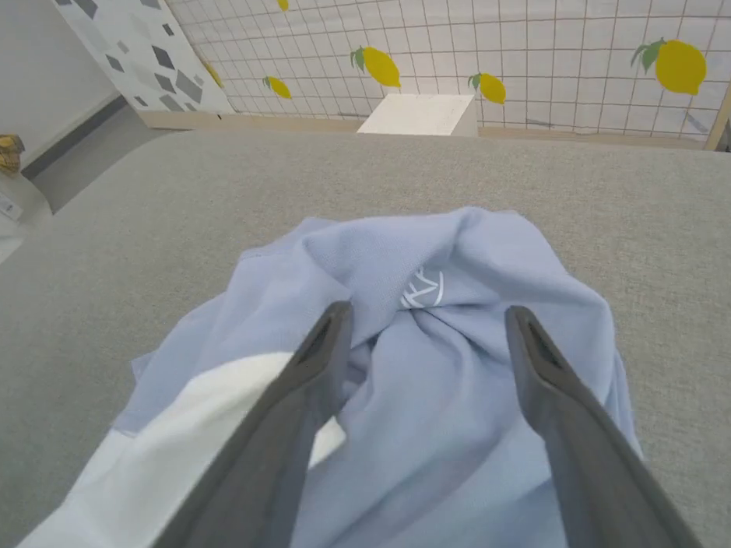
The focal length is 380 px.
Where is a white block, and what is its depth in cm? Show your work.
Pixel: (426, 115)
Opposite edges: (372, 113), (476, 116)
Apparent size = sqrt((476 - 372)**2 + (116 - 113)**2) = 104 px
Physical size ~ 23.7 cm
Depth = focal length * physical size / apparent size = 380 * 23.7 / 104 = 86.6 cm
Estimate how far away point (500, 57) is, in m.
0.748
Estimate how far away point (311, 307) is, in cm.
14.2
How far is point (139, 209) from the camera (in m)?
0.402
